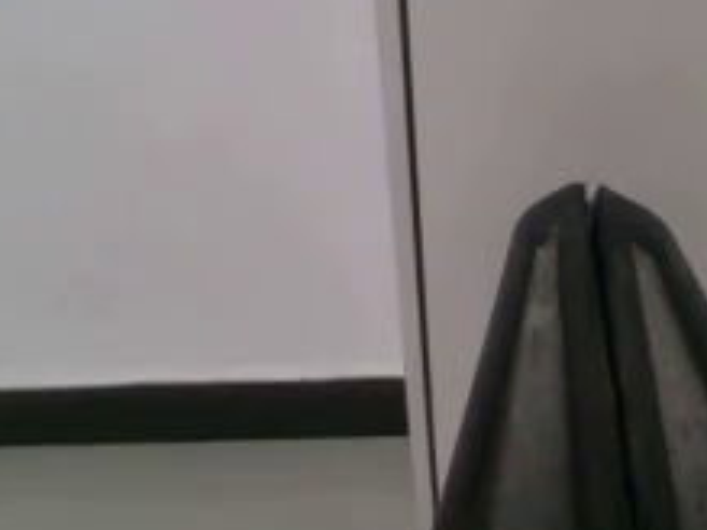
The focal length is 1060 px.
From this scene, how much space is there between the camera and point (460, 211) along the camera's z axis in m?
0.450

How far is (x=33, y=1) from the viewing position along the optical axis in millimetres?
713

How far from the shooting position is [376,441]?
0.939 m

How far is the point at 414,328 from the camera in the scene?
48.8 cm

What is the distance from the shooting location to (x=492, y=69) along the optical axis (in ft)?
1.333

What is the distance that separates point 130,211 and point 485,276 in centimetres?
41.2

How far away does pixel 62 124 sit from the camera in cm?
77.1

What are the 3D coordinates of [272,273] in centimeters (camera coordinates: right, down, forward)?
(-6.1, 0.7, 84.6)

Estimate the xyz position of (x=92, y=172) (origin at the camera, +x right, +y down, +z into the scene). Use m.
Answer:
(-0.185, -0.066, 0.796)

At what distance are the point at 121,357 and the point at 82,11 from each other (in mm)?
312

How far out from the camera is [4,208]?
0.822 m

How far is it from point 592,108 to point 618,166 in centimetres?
3.2

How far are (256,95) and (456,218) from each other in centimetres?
32.9

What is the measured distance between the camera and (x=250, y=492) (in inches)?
36.01

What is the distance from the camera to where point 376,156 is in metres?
0.761

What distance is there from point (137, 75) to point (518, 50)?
0.400m

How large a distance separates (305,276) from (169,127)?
16.0 centimetres

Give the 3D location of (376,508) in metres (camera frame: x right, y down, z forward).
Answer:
(0.021, 0.205, 0.892)
